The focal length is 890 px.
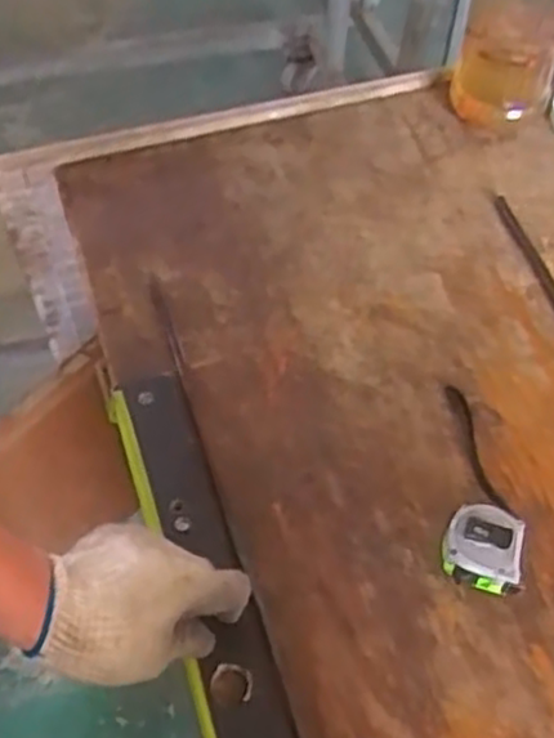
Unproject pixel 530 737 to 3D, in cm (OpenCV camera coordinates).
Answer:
(17.4, 25.2, 58.6)

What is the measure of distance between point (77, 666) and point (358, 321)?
0.394m

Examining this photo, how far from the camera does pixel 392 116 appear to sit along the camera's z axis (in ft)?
3.106

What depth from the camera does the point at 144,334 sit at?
800 mm

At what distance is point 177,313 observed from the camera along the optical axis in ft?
2.604

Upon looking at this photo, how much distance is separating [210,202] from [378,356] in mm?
234

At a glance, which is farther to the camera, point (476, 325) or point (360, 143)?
point (360, 143)

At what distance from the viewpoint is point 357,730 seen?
23.23 inches

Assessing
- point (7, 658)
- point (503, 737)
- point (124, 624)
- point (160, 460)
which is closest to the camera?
point (124, 624)

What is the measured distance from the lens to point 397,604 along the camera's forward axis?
2.111 feet

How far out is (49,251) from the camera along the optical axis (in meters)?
1.026

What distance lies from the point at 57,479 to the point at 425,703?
63.8cm

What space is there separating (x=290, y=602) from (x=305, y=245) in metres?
0.354

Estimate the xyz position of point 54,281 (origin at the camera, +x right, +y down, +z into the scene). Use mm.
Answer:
(-263, -102, 1076)

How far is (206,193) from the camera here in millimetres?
885

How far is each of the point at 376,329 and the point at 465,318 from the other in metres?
0.078

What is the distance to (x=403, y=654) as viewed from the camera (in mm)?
621

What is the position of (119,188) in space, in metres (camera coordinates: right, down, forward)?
(-0.155, -0.175, 0.904)

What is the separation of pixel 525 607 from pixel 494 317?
26.0 centimetres

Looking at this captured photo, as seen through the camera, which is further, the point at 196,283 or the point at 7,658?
the point at 7,658

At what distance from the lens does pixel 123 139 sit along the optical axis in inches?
36.04

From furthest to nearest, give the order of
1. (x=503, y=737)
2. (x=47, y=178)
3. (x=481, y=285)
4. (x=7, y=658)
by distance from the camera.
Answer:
(x=7, y=658)
(x=47, y=178)
(x=481, y=285)
(x=503, y=737)

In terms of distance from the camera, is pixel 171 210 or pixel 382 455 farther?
pixel 171 210
